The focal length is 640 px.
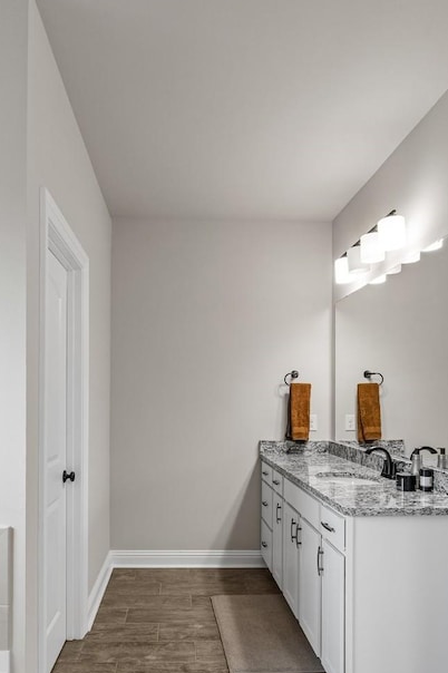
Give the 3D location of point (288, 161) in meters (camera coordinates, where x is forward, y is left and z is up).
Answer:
(3.78, -0.36, 0.99)

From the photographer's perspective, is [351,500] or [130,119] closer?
[351,500]

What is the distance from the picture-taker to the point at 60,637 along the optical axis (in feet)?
9.82

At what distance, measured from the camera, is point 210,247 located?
4.86 metres

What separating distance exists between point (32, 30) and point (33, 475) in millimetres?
1502

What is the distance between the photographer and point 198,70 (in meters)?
2.79

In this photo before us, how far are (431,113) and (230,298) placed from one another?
2.06m

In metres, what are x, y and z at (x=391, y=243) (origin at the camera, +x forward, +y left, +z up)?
(3.46, -0.87, 0.48)

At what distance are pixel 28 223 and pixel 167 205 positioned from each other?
252cm

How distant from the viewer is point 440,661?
2.38 meters

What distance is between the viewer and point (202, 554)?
4632 mm

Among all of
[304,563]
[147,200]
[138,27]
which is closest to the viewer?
[138,27]

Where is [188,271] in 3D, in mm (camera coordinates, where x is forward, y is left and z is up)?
(4821, 266, 477)

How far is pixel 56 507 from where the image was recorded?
2938mm

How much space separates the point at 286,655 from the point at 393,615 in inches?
34.8

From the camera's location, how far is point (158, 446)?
4.67m

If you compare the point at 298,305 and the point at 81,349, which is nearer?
the point at 81,349

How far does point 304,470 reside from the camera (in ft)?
12.2

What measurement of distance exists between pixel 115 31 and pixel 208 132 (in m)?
0.95

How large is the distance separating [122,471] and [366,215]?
245 centimetres

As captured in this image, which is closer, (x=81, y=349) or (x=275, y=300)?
(x=81, y=349)

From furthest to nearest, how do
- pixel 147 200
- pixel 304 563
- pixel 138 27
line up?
pixel 147 200 → pixel 304 563 → pixel 138 27

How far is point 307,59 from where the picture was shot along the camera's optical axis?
273 centimetres
